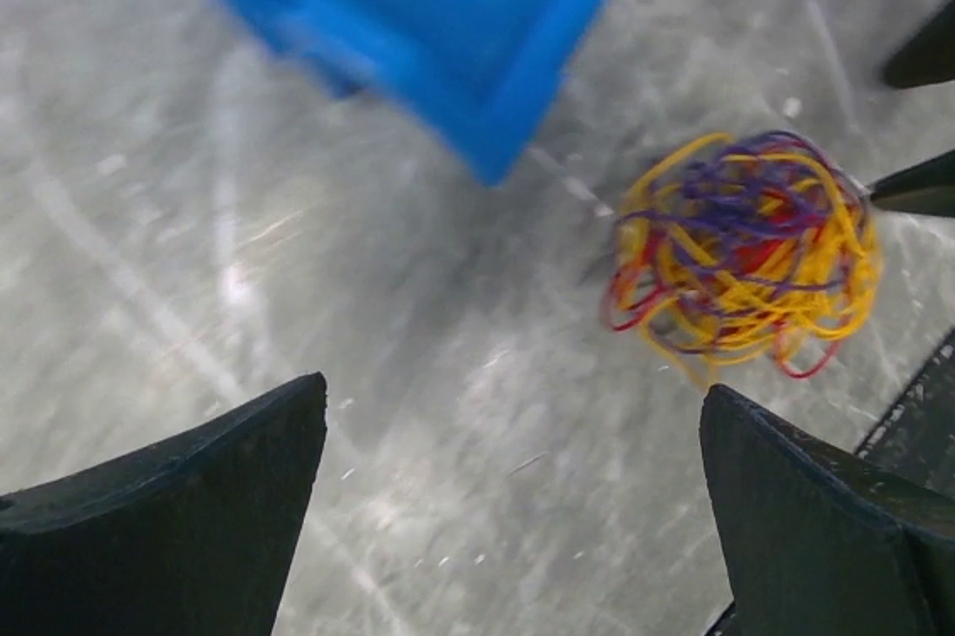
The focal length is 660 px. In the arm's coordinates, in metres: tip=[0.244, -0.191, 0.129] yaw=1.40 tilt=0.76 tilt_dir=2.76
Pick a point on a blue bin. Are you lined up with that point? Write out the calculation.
Blue bin: at (456, 10)
Where the gripper would land if it went straight down: (468, 321)
Gap right in the picture ≈ -0.004 m
Gap up in the picture ≈ 0.117 m
Picture right, in the arm's axes = (cos(yaw), sin(yaw)) = (cos(1.40), sin(1.40)) = (0.170, 0.985)
Picture up, in the arm's axes = (-sin(yaw), cos(yaw)) = (-0.985, 0.170)
Move = gap right · picture right + gap up · picture up = -0.004 · (0.170, 0.985) + 0.117 · (-0.985, 0.170) = (-0.116, 0.016) m
Target = tip + move = (0.244, -0.191) + (-0.116, 0.016) = (0.128, -0.175) m
Distance to move = √((-0.116)² + 0.016²) = 0.117 m
Lined up (within 0.02 m)? 0.117 ≥ 0.02, so no
